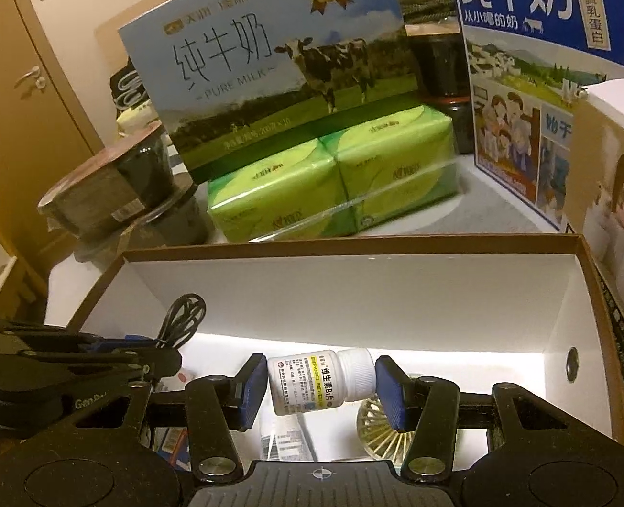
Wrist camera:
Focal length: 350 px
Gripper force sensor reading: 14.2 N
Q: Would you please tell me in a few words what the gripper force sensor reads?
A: It reads 14.2 N.
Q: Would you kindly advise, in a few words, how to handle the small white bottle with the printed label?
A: Grip it gently without squeezing.
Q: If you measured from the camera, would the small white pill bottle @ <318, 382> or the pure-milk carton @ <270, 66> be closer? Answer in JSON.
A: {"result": "small white pill bottle"}
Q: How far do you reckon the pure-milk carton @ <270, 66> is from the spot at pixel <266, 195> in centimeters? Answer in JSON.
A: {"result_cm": 13.1}
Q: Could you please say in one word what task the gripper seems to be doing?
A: Picking
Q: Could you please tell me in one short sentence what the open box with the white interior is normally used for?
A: It is normally used for storing or carrying items.
